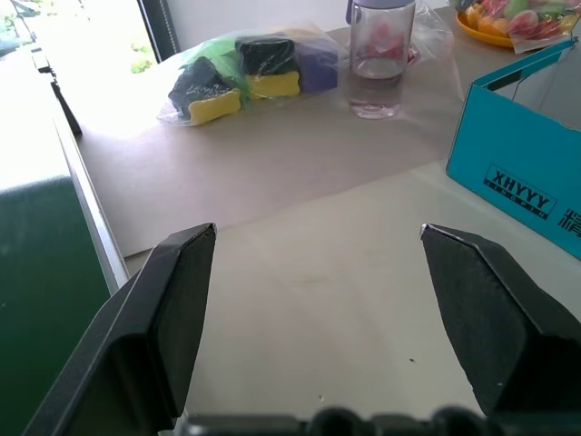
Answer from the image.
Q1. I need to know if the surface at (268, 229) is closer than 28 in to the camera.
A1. yes

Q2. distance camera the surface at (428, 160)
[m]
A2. 0.337

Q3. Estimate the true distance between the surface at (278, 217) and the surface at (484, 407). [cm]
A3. 24.2

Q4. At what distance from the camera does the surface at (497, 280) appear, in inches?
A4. 2.7

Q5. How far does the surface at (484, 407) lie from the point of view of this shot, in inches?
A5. 2.8

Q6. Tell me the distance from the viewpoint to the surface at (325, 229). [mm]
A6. 288

